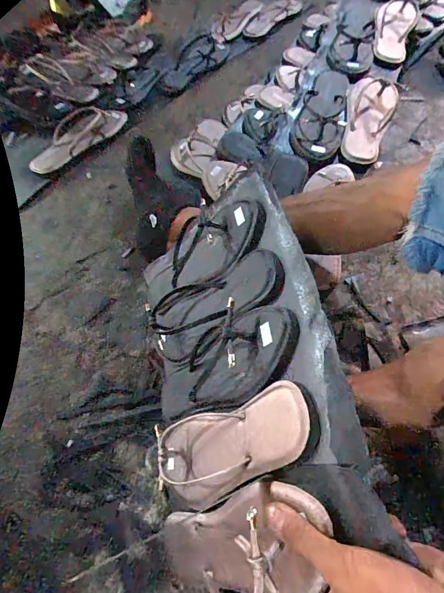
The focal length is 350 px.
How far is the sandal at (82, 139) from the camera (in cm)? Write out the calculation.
Endpoints: (29, 168), (123, 111)
Actual size ≈ 24.9 cm
Apparent size = sqrt((123 - 29)^2 + (168 - 111)^2) = 110 px
Distance = focal length * actual size / apparent size = 350 * 24.9 / 110 = 79.2 cm
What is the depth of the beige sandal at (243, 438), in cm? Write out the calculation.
Endpoints: (159, 482), (308, 407)
Actual size ≈ 16.8 cm
Apparent size = sqrt((308 - 159)^2 + (482 - 407)^2) = 167 px
Distance = focal length * actual size / apparent size = 350 * 16.8 / 167 = 35.2 cm
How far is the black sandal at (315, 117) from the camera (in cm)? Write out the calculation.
Endpoints: (341, 73), (307, 162)
Actual size ≈ 18.5 cm
Apparent size = sqrt((341 - 307)^2 + (162 - 73)^2) = 95 px
Distance = focal length * actual size / apparent size = 350 * 18.5 / 95 = 68.2 cm
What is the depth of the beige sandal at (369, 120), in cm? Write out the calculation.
Endpoints: (380, 77), (349, 162)
Actual size ≈ 17.5 cm
Apparent size = sqrt((380 - 349)^2 + (162 - 77)^2) = 90 px
Distance = focal length * actual size / apparent size = 350 * 17.5 / 90 = 68.1 cm
